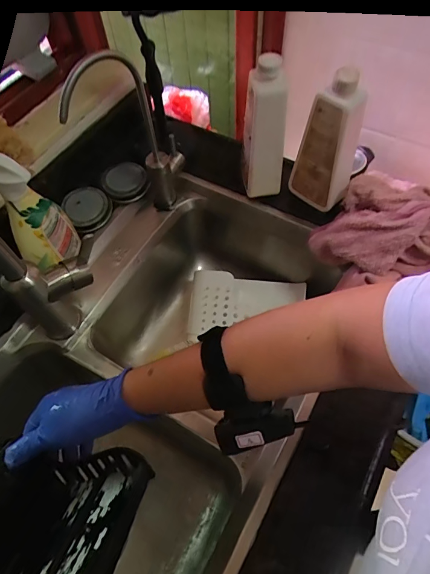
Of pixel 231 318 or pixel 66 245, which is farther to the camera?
pixel 231 318

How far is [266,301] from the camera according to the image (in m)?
0.682

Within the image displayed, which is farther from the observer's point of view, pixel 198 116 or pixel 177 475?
pixel 198 116

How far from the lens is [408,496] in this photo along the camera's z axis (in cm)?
21.0

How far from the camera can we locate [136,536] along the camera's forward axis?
1.902ft

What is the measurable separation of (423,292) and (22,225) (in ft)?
1.494

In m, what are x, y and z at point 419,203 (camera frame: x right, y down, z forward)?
(0.263, -0.108, 0.493)

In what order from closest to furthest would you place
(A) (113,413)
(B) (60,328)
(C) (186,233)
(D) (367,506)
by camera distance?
(A) (113,413)
(D) (367,506)
(B) (60,328)
(C) (186,233)

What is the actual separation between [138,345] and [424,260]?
0.493 metres

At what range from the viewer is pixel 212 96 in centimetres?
232.0

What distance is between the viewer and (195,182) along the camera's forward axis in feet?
2.259

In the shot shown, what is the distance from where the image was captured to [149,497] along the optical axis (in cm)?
60.1

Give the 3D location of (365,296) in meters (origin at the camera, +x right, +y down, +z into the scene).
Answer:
(0.106, 0.007, 0.271)

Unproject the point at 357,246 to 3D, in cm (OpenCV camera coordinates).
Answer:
(19.6, -5.6, 52.5)

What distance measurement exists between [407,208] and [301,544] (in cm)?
41.6

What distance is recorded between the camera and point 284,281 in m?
0.726

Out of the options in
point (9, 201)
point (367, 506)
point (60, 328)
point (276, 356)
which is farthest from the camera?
point (60, 328)

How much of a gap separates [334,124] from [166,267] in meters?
0.409

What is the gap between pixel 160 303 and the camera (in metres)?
0.788

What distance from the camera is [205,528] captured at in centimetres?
57.3

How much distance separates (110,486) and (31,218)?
330 millimetres

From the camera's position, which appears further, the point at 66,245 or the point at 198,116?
the point at 198,116

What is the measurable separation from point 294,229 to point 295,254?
0.049 metres
